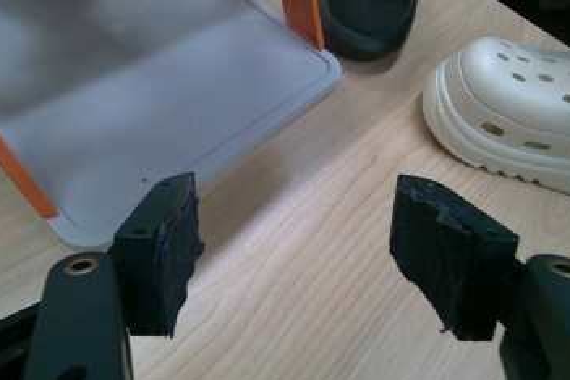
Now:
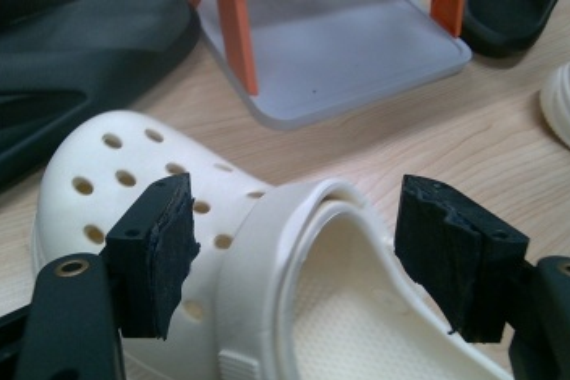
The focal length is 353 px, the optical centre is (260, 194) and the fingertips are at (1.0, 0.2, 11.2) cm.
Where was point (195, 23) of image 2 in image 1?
out of view
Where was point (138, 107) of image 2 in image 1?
out of view
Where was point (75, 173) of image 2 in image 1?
out of view
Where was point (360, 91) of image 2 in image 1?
[209, 159]
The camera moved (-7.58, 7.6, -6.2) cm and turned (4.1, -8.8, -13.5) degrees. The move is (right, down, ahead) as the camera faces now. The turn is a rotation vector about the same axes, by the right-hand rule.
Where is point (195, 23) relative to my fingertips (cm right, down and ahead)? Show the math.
Match in image 1: out of view, so can't triangulate
Depth by eye ≈ 27.9 cm
Right of the camera = (x − centre x) × depth / focal length = (195 − 260) × 27.9 / 353 = -5.1 cm
Down from the camera = (y − centre y) × depth / focal length = (23 − 194) × 27.9 / 353 = -13.5 cm
From the fingertips = (right, down, depth) − fingertips = (-5.1, -13.5, 27.9) − (1.0, 0.2, 11.2) = (-6.1, -13.7, 16.7) cm
If I closed now, would that point be between the fingertips? no
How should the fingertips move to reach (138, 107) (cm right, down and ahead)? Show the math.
Match in image 1: out of view, so can't triangulate
Depth by eye ≈ 24.9 cm
Right of the camera = (x − centre x) × depth / focal length = (138 − 260) × 24.9 / 353 = -8.6 cm
Down from the camera = (y − centre y) × depth / focal length = (107 − 194) × 24.9 / 353 = -6.1 cm
From the fingertips = (right, down, depth) − fingertips = (-8.6, -6.1, 24.9) − (1.0, 0.2, 11.2) = (-9.6, -6.3, 13.7) cm
If I closed now, would that point be between the fingertips? no
